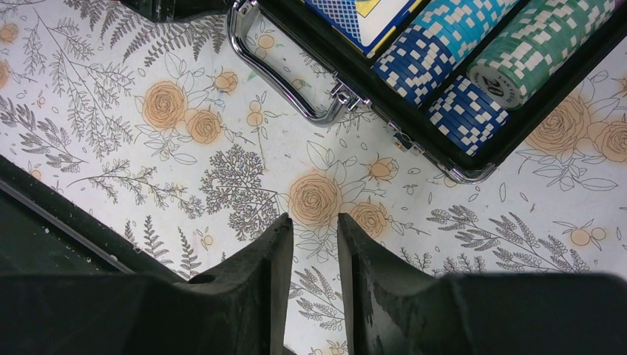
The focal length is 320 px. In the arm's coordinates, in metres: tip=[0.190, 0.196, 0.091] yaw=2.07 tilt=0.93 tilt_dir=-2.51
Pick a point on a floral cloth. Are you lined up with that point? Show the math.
Floral cloth: pixel (146, 125)
Going straight down, the gripper lands at: (338, 210)
Gap right in the image ~ -0.159 m
Gap up in the image ~ 0.071 m
Image right, in the arm's axes = (cos(yaw), sin(yaw)) = (cos(2.07), sin(2.07)) = (-0.479, 0.878)
Image up, in the arm's axes = (-sin(yaw), cos(yaw)) = (-0.878, -0.479)
Move = gap right * image right + gap up * image up = -0.159 * (-0.479, 0.878) + 0.071 * (-0.878, -0.479) = (0.014, -0.174) m
Goal = tip + move = (0.190, 0.196) + (0.014, -0.174) = (0.204, 0.022) m
Length of the move = sqrt(0.014**2 + (-0.174)**2) = 0.175 m
Lined up (within 0.02 m)? 0.175 >= 0.02, so no
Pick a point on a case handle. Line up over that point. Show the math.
Case handle: pixel (342, 94)
Going straight down, the gripper lands at: (338, 210)
Gap right in the image ~ 0.008 m
Gap up in the image ~ 0.075 m
Image right, in the arm's axes = (cos(yaw), sin(yaw)) = (cos(2.07), sin(2.07)) = (-0.479, 0.878)
Image up, in the arm's axes = (-sin(yaw), cos(yaw)) = (-0.878, -0.479)
Move = gap right * image right + gap up * image up = 0.008 * (-0.479, 0.878) + 0.075 * (-0.878, -0.479) = (-0.070, -0.029) m
Goal = tip + move = (0.190, 0.196) + (-0.070, -0.029) = (0.120, 0.167) m
Length of the move = sqrt((-0.070)**2 + (-0.029)**2) = 0.076 m
Lined up before the move (within 0.02 m)? 0.076 >= 0.02, so no
